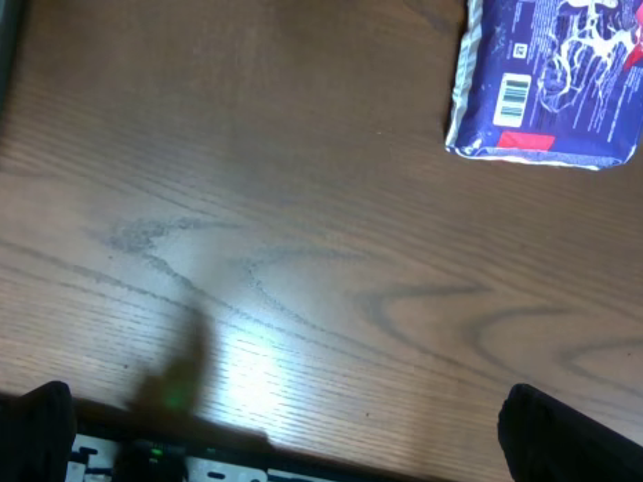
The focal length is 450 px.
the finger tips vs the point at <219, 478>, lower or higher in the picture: higher
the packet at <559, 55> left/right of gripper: right
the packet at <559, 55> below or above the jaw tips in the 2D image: above
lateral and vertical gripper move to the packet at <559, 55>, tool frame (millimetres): right by 185 and up by 58
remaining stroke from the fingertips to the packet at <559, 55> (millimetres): 255
